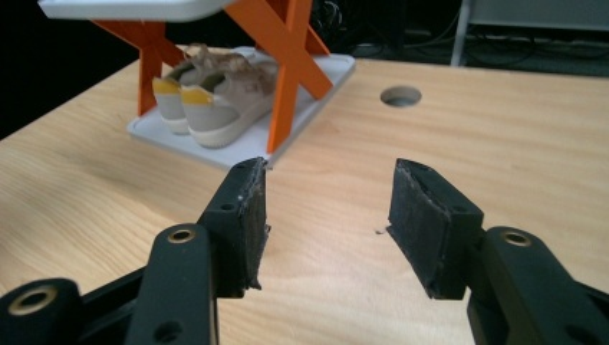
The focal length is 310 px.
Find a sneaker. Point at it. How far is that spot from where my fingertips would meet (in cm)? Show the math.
Where the fingertips would meet: at (328, 190), depth ≈ 11.2 cm
Sneaker: at (227, 102), depth ≈ 33.6 cm
Forward = object depth − fingertip depth = 33.6 − 11.2 = 22.4 cm
Right of the fingertips ≈ -9.1 cm
Down from the fingertips ≈ -8.1 cm
Total distance = √(forward² + right² + down²) = √(22.4² + (-9.1)² + (-8.1)²) = 25.5 cm
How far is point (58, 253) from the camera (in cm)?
30.0
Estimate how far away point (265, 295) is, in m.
0.235
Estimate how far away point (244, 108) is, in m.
0.354
